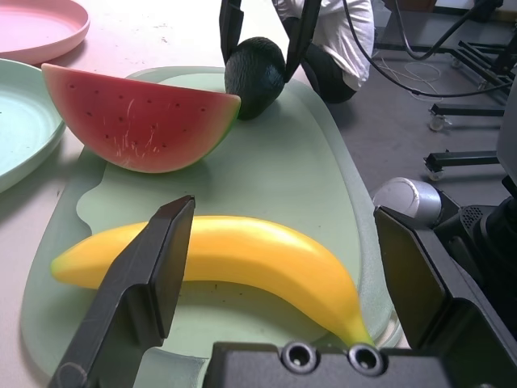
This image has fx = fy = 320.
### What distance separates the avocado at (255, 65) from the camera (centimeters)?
approx. 28 centimeters

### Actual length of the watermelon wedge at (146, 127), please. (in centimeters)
approx. 10 centimeters

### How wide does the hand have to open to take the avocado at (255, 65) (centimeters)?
approx. 5 centimeters

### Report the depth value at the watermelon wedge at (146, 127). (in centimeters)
approx. 20 centimeters

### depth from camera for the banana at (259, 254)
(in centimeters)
approx. 15 centimeters

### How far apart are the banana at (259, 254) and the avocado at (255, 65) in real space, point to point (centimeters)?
approx. 19 centimeters

